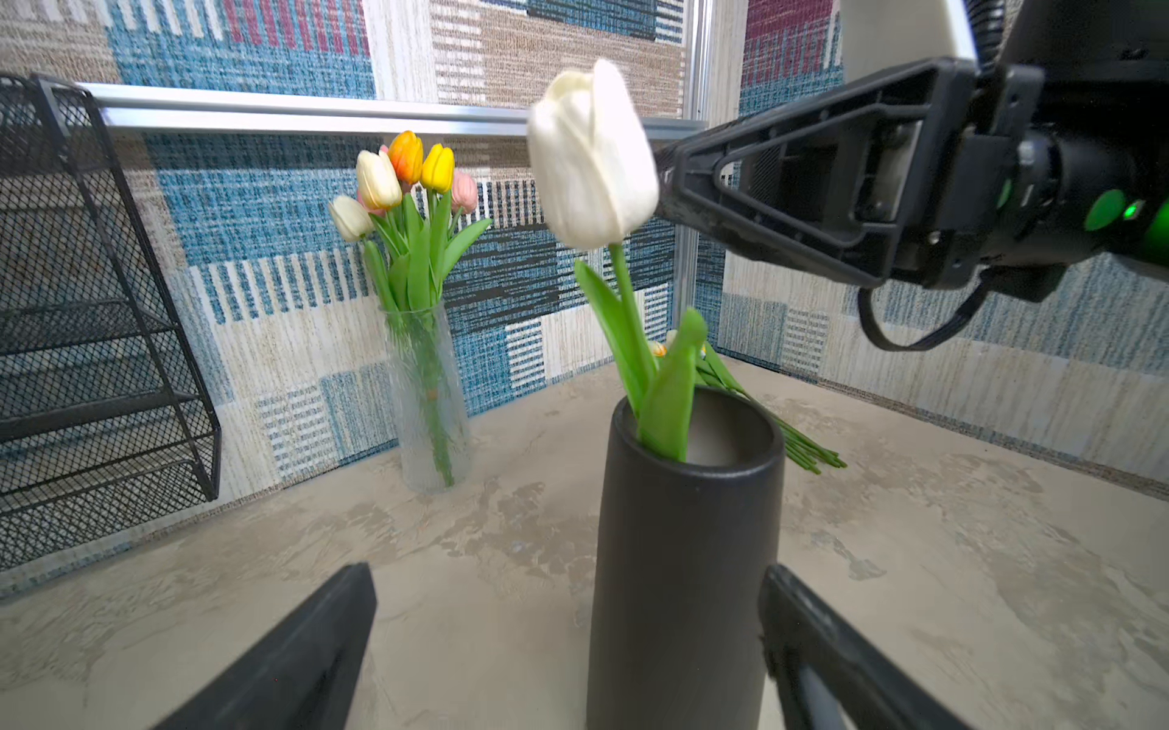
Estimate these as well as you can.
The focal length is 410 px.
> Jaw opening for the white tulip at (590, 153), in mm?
about 34 mm
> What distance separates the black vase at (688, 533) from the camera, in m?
about 0.155 m
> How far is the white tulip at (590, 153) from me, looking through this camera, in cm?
about 10.8 cm
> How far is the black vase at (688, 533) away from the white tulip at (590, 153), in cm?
about 12.9 cm
